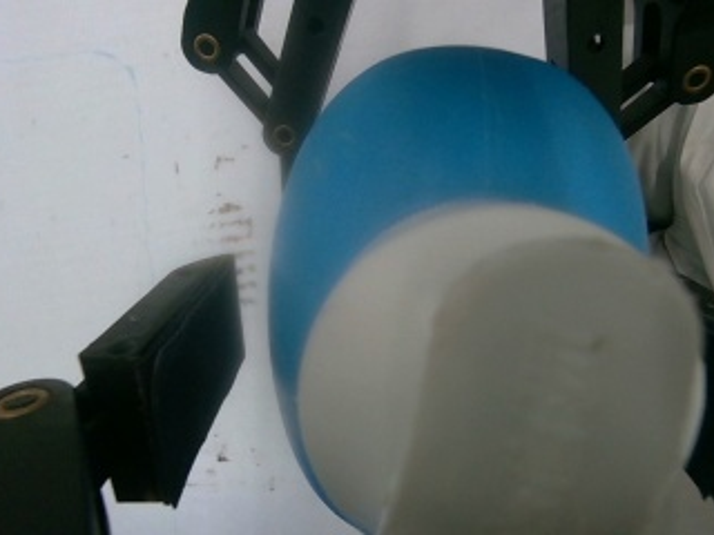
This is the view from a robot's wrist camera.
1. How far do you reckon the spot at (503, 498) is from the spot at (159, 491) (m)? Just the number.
0.054
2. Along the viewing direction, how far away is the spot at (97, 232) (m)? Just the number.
0.357
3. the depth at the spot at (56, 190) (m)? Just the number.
0.359
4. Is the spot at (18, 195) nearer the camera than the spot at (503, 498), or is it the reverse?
spot at (503, 498)
